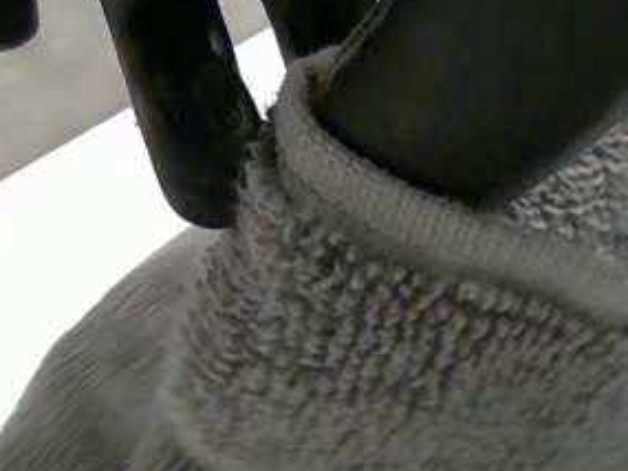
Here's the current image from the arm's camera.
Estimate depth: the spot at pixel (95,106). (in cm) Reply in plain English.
The z-distance from the camera to the spot at pixel (95,106) is 74.0 cm.
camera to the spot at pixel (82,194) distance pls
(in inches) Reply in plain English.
The range from the camera to the spot at pixel (82,194) is 23.5 in.
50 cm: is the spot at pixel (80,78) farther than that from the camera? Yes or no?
Yes
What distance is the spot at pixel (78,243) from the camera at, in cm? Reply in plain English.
The distance from the camera to the spot at pixel (78,243) is 52.2 cm.
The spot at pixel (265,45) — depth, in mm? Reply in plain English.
From the lens, the spot at pixel (265,45) is about 778 mm away.
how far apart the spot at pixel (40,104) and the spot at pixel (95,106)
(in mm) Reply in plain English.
Measured in 3D, the distance from the spot at pixel (40,104) to the spot at pixel (95,106) is 49 mm.
